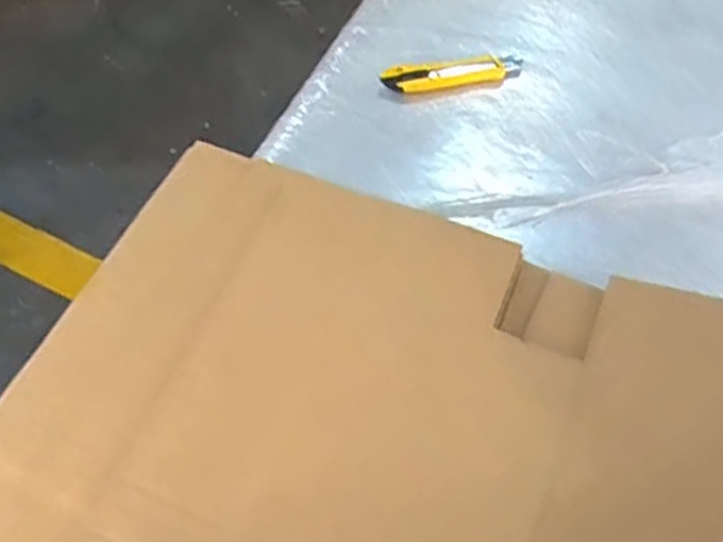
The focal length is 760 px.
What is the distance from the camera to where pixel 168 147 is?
68.60 inches

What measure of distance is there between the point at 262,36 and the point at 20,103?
2.083 feet

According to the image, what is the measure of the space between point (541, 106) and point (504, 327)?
36.4cm

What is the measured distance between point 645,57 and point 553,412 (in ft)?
1.70

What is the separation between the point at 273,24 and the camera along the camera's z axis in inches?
79.57

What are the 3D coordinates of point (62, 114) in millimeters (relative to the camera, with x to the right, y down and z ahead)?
(-740, -388, 1872)

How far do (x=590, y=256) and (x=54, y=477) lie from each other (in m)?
0.52

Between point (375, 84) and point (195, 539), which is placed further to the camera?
point (375, 84)

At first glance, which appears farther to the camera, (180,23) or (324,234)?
(180,23)

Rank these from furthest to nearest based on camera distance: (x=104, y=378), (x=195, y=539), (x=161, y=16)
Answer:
1. (x=161, y=16)
2. (x=104, y=378)
3. (x=195, y=539)

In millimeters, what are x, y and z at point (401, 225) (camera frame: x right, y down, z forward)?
(30, -34, 577)

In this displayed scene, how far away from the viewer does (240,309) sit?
0.57 metres

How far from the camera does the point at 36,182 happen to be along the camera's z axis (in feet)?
5.76

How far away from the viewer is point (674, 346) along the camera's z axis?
21.27 inches

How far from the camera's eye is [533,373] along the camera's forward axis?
0.55m

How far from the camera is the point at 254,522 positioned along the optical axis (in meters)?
0.49

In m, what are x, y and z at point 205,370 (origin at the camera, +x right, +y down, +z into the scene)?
(-0.114, 0.073, 0.553)

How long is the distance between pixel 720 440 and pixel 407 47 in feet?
1.90

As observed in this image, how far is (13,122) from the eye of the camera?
1766 mm

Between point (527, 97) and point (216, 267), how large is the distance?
1.439ft

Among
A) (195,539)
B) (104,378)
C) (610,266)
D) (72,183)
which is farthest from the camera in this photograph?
(72,183)

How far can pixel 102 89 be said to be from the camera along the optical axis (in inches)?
75.88

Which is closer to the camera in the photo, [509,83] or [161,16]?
[509,83]
